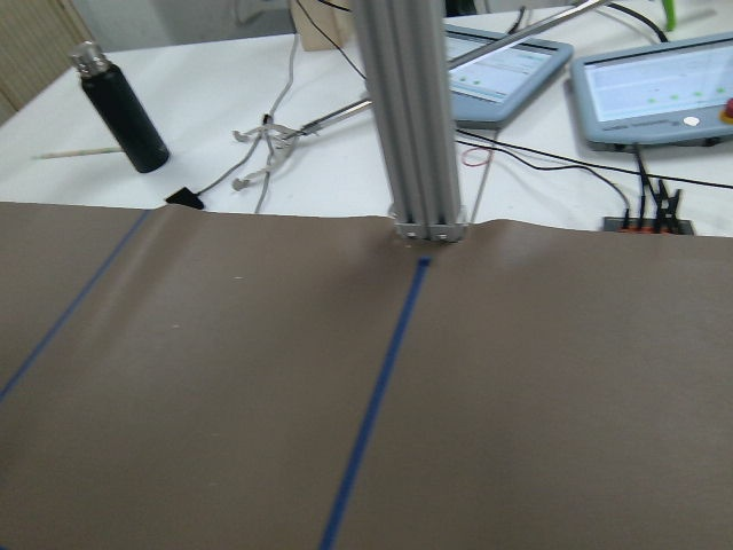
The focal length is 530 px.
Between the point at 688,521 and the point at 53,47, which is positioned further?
the point at 53,47

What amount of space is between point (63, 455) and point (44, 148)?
893 mm

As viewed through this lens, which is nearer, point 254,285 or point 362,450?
point 362,450

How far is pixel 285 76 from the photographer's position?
1096 millimetres

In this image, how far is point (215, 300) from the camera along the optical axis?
564 mm

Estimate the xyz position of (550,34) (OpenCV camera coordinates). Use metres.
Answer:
(0.327, -0.425, 0.940)

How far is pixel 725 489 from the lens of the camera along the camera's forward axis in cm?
34.3

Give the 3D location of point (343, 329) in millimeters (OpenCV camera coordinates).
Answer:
(-22, 53, 501)

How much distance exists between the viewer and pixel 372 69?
412 millimetres

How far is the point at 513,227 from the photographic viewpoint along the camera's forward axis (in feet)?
1.740

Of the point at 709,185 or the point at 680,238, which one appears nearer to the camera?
the point at 680,238

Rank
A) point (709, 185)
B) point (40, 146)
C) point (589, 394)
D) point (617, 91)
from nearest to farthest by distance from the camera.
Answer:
1. point (589, 394)
2. point (709, 185)
3. point (617, 91)
4. point (40, 146)

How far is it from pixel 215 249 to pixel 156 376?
168mm

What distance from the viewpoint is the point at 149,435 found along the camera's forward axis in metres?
0.474

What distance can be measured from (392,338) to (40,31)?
6.653 feet

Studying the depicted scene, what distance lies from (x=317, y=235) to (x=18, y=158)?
90.2 cm

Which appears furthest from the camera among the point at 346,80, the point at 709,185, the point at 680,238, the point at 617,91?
the point at 346,80

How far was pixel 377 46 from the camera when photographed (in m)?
0.397

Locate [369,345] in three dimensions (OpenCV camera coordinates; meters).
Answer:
(0.002, 0.066, 0.481)

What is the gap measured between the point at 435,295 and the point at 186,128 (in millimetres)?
751

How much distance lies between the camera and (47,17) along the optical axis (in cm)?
187.7

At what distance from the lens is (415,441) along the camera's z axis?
0.413 meters

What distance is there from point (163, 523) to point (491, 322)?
0.317 metres
